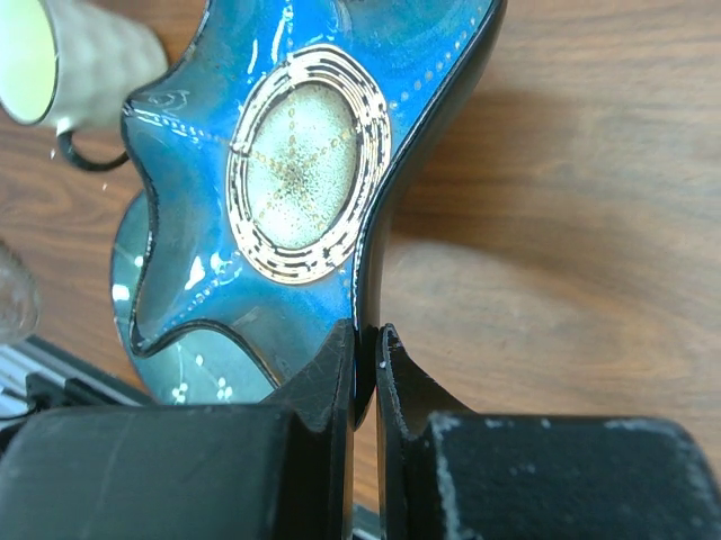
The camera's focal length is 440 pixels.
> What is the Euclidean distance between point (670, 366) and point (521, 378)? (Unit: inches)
2.9 inches.
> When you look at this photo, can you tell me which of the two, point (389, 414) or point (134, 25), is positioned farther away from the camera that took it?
Point (134, 25).
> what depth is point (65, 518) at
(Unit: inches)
1.2 inches.
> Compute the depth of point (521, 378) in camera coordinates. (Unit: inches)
10.0 inches.
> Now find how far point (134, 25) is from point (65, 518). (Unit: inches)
15.3 inches.
